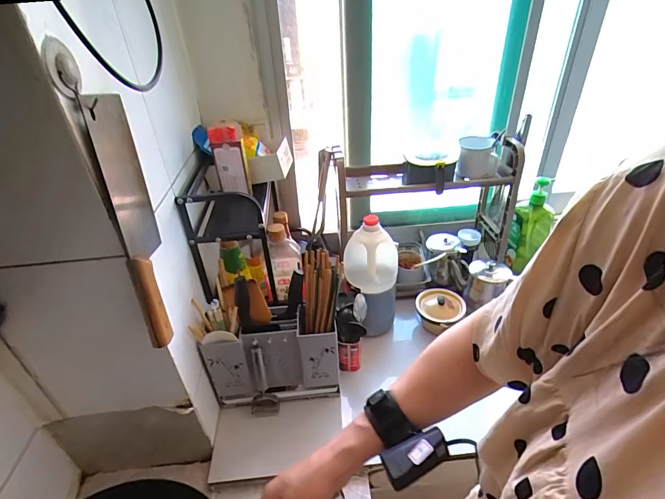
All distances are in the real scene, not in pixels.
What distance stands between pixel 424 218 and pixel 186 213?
719 mm

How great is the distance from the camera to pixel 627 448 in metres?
0.189

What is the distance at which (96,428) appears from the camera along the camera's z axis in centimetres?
62.3

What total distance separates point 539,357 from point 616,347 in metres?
0.085

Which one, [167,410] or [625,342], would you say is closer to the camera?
[625,342]

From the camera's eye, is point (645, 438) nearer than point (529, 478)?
Yes

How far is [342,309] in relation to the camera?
0.822 metres

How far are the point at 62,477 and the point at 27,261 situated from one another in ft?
1.545

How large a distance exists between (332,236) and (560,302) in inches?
33.67

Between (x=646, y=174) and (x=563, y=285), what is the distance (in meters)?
0.090

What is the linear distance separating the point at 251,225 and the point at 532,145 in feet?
2.643

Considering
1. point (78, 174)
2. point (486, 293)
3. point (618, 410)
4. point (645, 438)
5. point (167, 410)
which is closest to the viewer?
point (645, 438)

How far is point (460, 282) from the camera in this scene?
3.253 feet

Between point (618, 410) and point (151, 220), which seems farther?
point (151, 220)

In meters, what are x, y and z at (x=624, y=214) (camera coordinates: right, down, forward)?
(0.169, -0.020, 0.216)

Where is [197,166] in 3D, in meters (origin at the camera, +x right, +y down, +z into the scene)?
(-0.290, -0.178, 0.800)

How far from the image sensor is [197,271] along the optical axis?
2.266 feet

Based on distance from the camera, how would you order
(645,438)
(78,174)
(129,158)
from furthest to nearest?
(129,158), (78,174), (645,438)

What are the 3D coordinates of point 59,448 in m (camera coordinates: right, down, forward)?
(-0.484, 0.353, 0.663)

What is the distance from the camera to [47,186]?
395 mm

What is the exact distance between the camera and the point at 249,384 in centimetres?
72.9

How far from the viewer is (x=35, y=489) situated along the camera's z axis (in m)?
0.641

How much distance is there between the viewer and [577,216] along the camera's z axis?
0.250 meters
